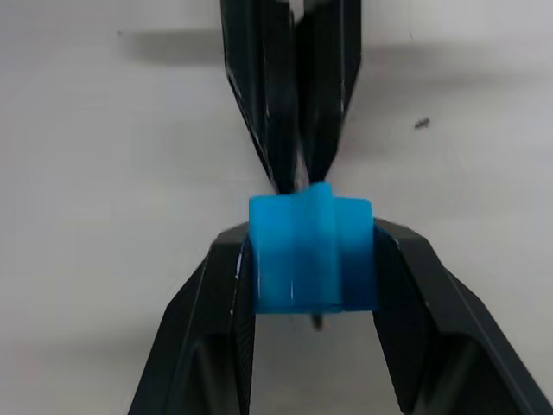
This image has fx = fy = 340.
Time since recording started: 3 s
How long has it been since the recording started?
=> 3 seconds
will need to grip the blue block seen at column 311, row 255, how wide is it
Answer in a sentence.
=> Edge to edge, the blue block seen at column 311, row 255 spans 1.1 inches.
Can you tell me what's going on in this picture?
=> A bright blue object is held between black gripper fingers above a pale surface, with another pair of dark, pointed jaws reaching in from the top.
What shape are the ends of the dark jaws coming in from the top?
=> Tapered to a point
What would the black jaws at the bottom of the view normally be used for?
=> They are used for gripping and holding objects.
